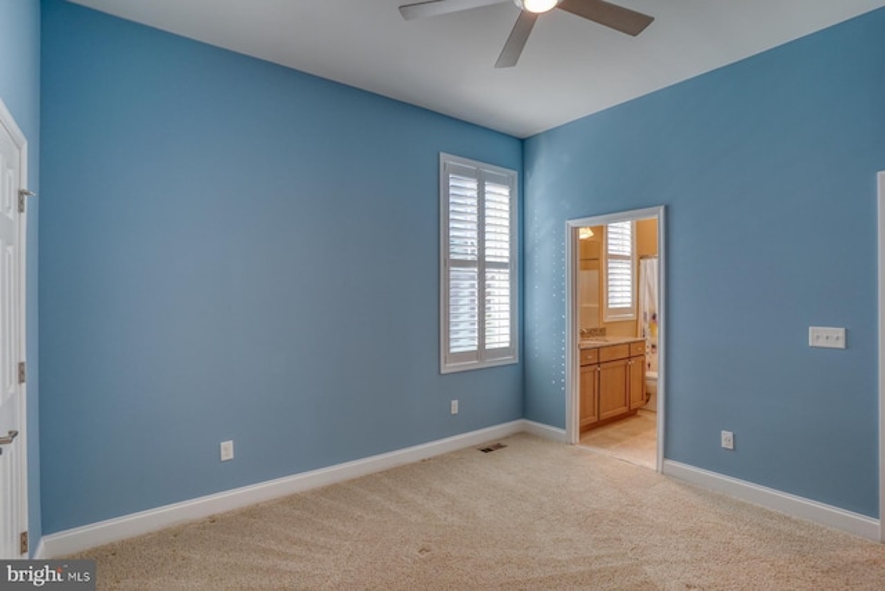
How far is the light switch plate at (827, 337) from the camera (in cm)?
275.8
